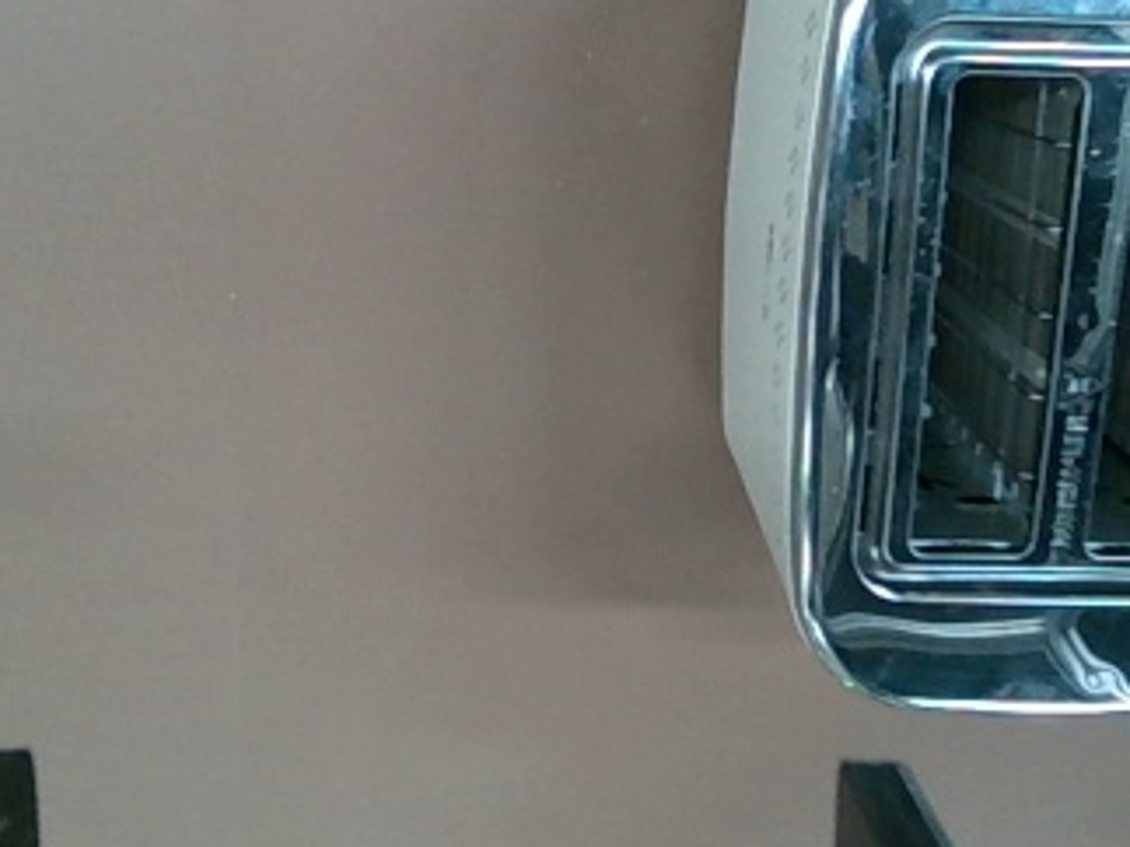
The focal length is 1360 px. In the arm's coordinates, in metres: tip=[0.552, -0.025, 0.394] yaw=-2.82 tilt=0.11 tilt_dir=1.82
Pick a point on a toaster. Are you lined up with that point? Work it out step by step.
Toaster: at (1054, 271)
Where the gripper would land: (507, 225)
Offset right in the picture ≈ 0.159 m
Offset up in the picture ≈ 0.013 m, after correcting for the viewing angle (in raw pixels, the point is below the landing spot)
Picture right, in the arm's axes = (cos(yaw), sin(yaw)) = (cos(-2.82), sin(-2.82)) = (-0.949, -0.316)
Picture up, in the arm's axes = (-sin(yaw), cos(yaw)) = (0.316, -0.949)
Move = offset right × picture right + offset up × picture up = 0.159 × (-0.949, -0.316) + 0.013 × (0.316, -0.949) = (-0.147, -0.063) m
Goal = tip + move = (0.552, -0.025) + (-0.147, -0.063) = (0.405, -0.088) m
Distance to move = √((-0.147)² + (-0.063)²) = 0.160 m
Lined up (within 0.02 m)? 0.160 ≥ 0.02, so no
